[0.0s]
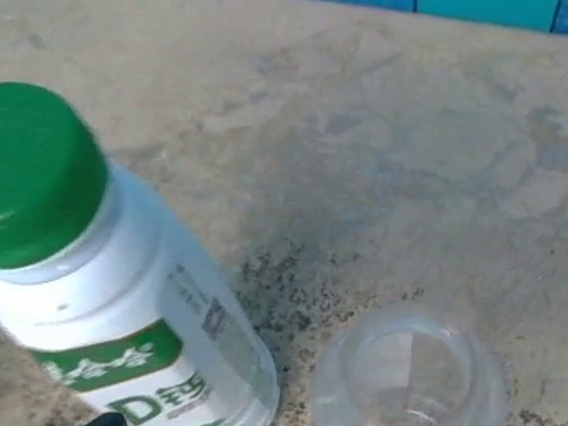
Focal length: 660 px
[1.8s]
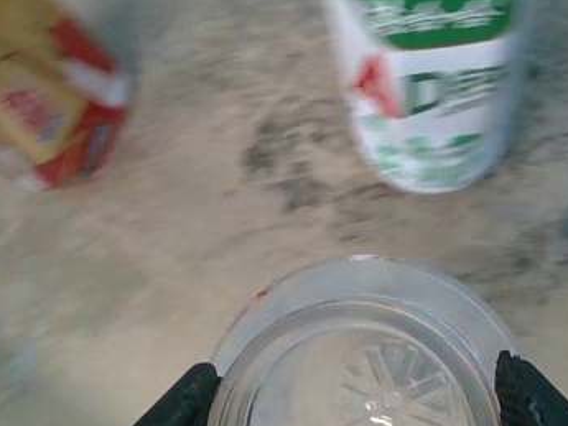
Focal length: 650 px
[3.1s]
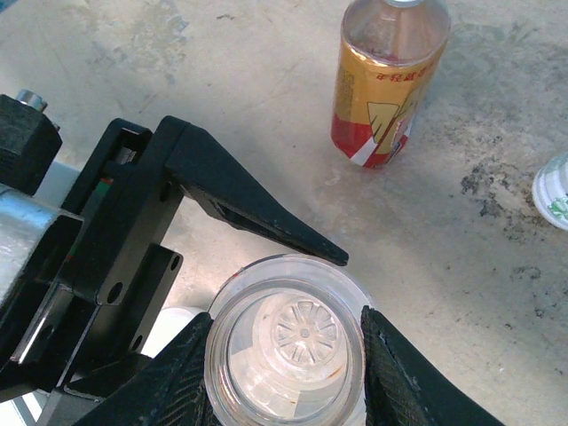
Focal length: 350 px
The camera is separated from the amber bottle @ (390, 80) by 21.1 cm.
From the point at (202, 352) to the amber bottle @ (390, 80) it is 19.4 cm.
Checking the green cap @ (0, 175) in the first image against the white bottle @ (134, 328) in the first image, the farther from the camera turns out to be the white bottle.
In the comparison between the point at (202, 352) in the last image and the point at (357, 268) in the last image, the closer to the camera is the point at (202, 352) in the last image.
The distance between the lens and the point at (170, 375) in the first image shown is 20.1 cm.
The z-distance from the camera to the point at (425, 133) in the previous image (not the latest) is 21.7 cm.
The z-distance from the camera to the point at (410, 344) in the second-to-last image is 10.7 cm.
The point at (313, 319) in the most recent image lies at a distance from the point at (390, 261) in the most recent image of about 21.3 cm.
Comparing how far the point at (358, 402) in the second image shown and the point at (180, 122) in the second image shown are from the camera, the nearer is the point at (358, 402) in the second image shown.
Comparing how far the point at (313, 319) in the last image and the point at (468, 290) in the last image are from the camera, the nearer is the point at (313, 319) in the last image.
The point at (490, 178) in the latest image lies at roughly 31.2 cm from the camera.
